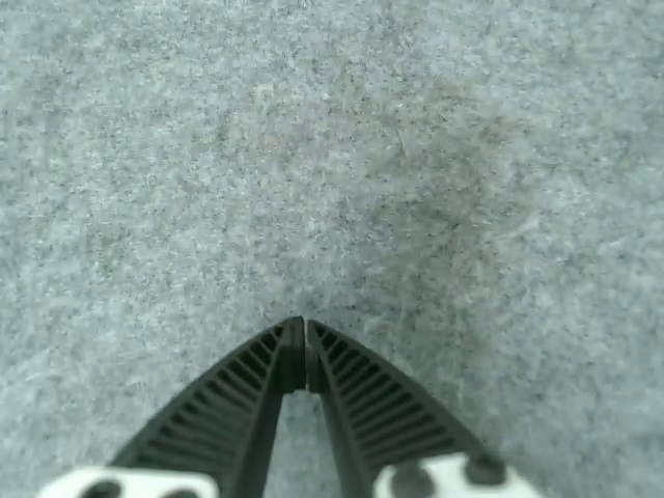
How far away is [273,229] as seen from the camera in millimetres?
164

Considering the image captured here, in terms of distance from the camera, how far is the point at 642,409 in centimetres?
15.4

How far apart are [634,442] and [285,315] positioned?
12.0 centimetres

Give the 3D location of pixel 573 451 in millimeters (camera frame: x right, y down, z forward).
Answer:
(77, 64, 149)

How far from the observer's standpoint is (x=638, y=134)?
0.601 ft

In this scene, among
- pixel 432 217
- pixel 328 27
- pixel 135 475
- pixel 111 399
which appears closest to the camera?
pixel 135 475

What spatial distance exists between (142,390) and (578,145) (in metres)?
0.178

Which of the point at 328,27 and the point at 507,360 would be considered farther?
the point at 328,27

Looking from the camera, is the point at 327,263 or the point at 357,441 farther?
the point at 327,263

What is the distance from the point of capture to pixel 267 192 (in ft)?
0.551

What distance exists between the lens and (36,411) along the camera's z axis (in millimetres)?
143

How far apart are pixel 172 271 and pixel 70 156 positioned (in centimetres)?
5.7

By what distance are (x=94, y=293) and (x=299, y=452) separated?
0.276 ft

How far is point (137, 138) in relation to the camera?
6.74 inches

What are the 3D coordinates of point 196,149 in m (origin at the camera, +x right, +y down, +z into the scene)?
(-0.049, -0.036, 0.171)

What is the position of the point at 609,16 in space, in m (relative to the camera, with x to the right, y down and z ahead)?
(0.119, -0.100, 0.199)

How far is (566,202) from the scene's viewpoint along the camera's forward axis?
0.568ft

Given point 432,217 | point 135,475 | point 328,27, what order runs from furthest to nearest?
1. point 328,27
2. point 432,217
3. point 135,475

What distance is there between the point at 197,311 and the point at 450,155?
107mm

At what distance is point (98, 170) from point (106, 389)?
7.6cm

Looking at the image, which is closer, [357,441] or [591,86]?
[357,441]

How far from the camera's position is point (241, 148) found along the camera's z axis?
17.2cm

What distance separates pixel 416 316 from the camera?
158mm
